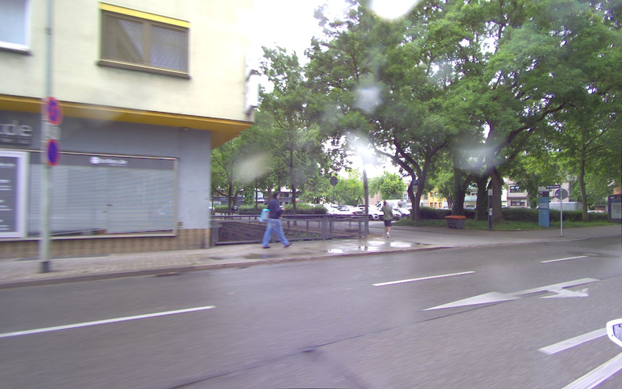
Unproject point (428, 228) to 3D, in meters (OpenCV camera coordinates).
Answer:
(7.68, 2.00, 21.21)

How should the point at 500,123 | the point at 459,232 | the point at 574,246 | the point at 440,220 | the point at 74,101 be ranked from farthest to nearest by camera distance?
the point at 440,220, the point at 459,232, the point at 500,123, the point at 574,246, the point at 74,101

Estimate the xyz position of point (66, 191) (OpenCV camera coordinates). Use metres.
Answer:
(-6.72, -0.15, 8.67)

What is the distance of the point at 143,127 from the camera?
946 centimetres

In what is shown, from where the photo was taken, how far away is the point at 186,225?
9.92 metres

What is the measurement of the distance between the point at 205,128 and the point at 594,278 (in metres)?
10.5

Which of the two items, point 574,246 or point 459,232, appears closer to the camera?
point 574,246

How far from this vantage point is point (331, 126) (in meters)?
12.9

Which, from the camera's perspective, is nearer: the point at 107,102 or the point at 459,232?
the point at 107,102

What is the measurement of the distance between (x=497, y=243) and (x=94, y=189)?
45.9 ft

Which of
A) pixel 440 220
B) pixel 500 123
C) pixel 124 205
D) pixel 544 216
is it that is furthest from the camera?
pixel 544 216

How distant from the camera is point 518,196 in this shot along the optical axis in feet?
224

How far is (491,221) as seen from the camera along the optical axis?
2217 centimetres

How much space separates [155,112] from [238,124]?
91.1 inches

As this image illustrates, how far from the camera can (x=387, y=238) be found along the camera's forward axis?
13.4 meters

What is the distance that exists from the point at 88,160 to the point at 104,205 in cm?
127

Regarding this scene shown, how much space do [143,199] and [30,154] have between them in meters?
2.85

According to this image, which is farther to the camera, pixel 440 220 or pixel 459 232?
pixel 440 220

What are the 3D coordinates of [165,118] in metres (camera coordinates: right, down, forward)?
(-4.26, -2.17, 9.21)

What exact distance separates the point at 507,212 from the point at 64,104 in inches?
1151

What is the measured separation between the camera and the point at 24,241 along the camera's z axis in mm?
8355

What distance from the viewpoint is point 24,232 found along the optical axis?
836cm

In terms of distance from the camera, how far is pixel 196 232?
10.1 meters
